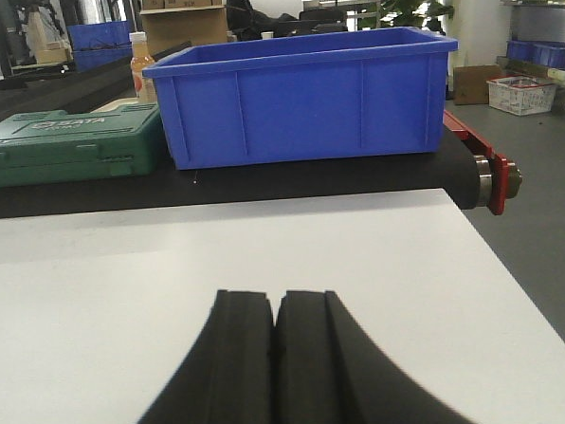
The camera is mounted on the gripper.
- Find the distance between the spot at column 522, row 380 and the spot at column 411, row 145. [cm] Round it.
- 44 centimeters.
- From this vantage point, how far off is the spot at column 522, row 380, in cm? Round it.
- 38 centimeters.
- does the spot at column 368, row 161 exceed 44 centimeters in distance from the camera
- Yes.
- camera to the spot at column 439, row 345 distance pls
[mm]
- 419 millimeters.
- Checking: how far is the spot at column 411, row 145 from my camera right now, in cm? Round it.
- 75 centimeters.
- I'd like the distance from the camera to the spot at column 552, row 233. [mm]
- 1975 millimeters.
